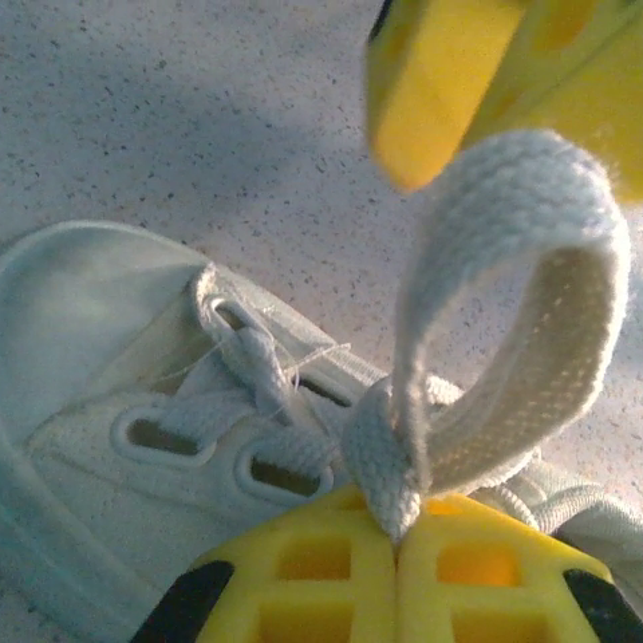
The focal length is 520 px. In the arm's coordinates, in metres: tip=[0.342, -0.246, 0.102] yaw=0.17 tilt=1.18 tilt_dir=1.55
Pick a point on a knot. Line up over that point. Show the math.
Knot: pixel (379, 465)
Where the gripper would land: (396, 512)
Error right in the picture ≈ -0.012 m
Error up in the picture ≈ -0.001 m
Picture right, in the arm's axes = (cos(yaw), sin(yaw)) = (cos(0.17), sin(0.17)) = (0.986, 0.169)
Picture up, in the arm's axes = (-sin(yaw), cos(yaw)) = (-0.169, 0.986)
Move = error right × picture right + error up × picture up = -0.012 × (0.986, 0.169) + (-0.001) × (-0.169, 0.986) = (-0.012, -0.003) m
Target = tip + move = (0.342, -0.246) + (-0.012, -0.003) = (0.330, -0.249) m
Length of the move = √((-0.012)² + (-0.003)²) = 0.012 m
Lined up before the move (within 0.02 m)? 0.012 < 0.02, so yes
